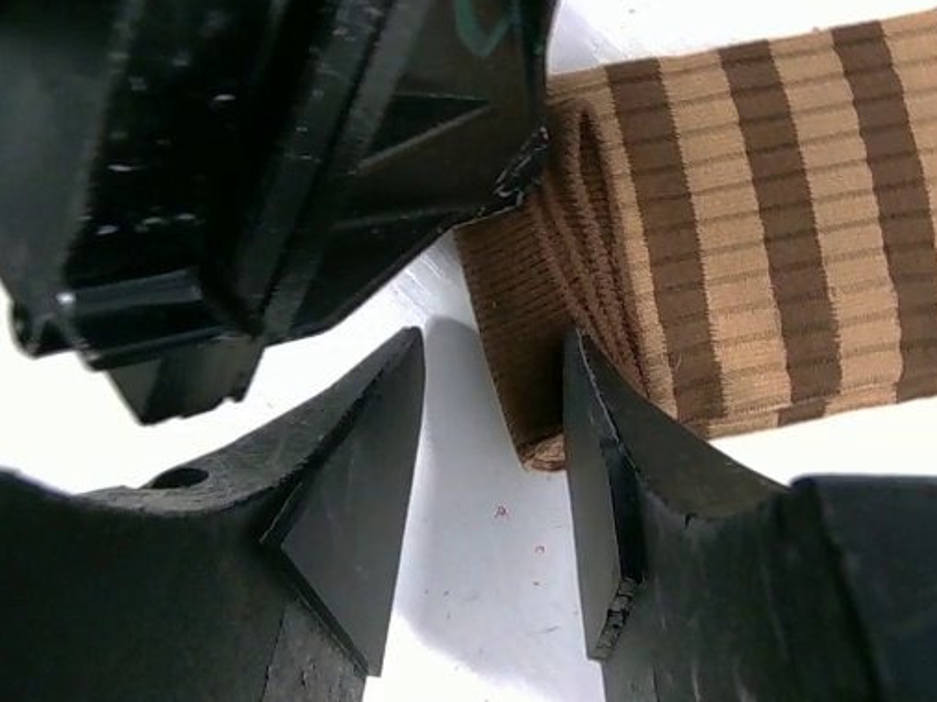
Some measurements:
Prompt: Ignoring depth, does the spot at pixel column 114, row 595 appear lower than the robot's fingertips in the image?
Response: Yes

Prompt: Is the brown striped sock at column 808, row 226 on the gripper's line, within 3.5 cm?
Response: No

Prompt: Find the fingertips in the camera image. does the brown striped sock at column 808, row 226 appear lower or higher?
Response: Higher

